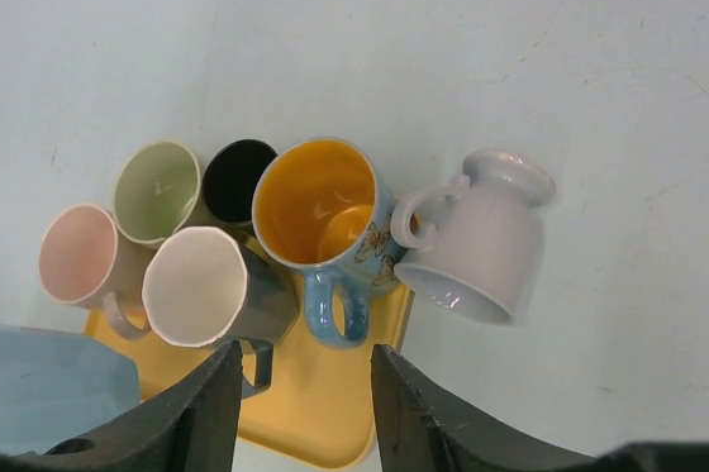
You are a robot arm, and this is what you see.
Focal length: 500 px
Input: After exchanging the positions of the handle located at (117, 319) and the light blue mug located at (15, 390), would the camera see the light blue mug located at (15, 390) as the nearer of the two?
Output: No
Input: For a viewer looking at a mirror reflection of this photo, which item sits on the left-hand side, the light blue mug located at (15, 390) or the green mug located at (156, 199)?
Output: The green mug
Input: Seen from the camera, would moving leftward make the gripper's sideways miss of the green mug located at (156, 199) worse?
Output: No
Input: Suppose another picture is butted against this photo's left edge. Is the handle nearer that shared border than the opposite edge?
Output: Yes
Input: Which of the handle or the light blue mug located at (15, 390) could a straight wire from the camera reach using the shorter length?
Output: The light blue mug
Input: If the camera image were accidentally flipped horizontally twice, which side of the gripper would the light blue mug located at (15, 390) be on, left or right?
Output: Left
